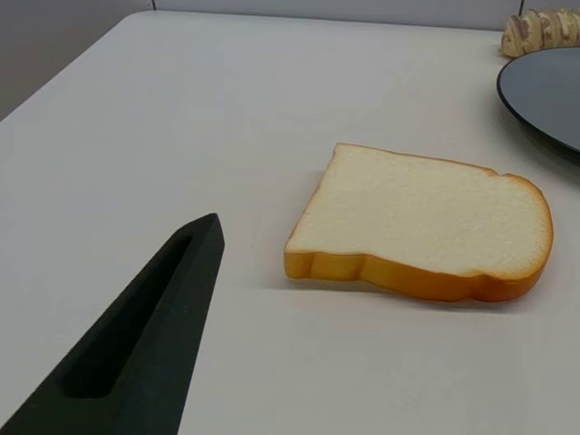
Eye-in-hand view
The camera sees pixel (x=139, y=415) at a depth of 3.1 inches.
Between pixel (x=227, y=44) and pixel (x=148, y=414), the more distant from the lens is pixel (x=227, y=44).
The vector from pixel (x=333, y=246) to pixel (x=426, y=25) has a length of 16.5 inches.
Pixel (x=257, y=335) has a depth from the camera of 10.1 inches.
